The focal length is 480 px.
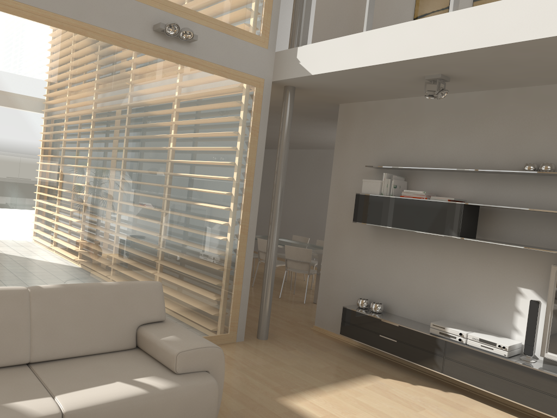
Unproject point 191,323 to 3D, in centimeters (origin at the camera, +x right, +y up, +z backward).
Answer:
(-82, -109, -459)

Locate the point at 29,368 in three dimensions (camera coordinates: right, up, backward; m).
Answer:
(-1.41, -0.91, -2.73)

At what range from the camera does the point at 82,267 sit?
3.86 meters

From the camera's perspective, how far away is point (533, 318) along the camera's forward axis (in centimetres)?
383

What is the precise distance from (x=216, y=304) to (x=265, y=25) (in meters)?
2.82

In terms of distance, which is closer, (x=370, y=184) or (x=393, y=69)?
(x=393, y=69)

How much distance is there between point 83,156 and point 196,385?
2.03 m

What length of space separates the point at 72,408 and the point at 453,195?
3.62 metres

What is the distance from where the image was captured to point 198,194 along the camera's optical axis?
4503mm

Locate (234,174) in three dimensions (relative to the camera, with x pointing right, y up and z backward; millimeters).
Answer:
(-436, 334, -4745)

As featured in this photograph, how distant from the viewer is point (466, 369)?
13.3 feet

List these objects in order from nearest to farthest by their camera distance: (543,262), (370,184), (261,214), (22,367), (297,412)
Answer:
1. (22,367)
2. (297,412)
3. (543,262)
4. (370,184)
5. (261,214)

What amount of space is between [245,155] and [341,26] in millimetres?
2188

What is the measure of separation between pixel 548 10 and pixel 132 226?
3406 millimetres

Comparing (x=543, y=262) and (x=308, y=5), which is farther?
(x=308, y=5)

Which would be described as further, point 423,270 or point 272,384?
point 423,270

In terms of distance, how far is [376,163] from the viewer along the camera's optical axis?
17.2ft

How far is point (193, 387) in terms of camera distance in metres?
2.80

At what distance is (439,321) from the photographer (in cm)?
444

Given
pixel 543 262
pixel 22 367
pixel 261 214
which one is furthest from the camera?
pixel 261 214

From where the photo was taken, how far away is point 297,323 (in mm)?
5955

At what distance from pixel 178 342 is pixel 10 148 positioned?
1856 millimetres

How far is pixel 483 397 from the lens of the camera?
4.19m
